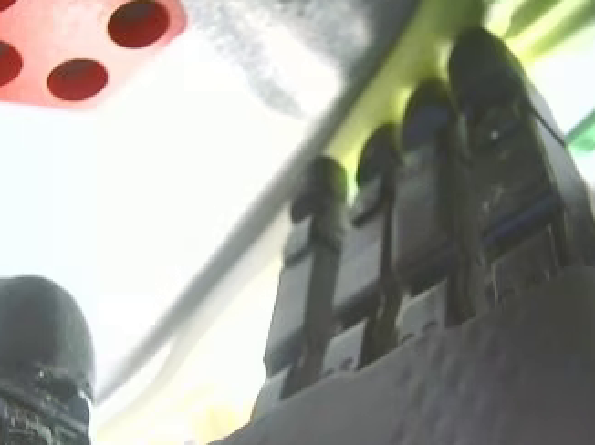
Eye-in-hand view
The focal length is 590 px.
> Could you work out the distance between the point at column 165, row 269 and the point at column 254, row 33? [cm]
12 centimeters
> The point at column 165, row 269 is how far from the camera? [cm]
25 centimeters
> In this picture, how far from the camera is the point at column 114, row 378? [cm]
34 centimeters
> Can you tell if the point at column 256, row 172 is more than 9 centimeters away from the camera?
yes
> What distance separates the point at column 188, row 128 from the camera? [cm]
17 centimeters
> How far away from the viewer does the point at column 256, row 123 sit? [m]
0.19 meters
